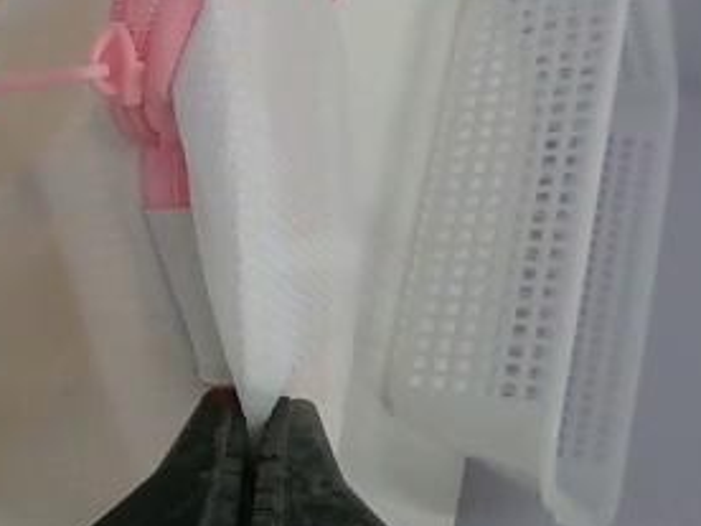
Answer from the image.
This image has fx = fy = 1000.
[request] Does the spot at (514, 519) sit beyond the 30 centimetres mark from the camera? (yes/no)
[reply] yes
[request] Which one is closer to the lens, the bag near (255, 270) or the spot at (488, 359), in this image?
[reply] the bag near (255, 270)
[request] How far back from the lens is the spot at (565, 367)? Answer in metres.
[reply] 0.491 metres
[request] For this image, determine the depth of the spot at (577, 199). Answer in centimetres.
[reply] 52.1 centimetres
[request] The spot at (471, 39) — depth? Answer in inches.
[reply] 23.8 inches
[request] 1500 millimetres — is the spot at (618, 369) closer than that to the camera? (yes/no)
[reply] yes
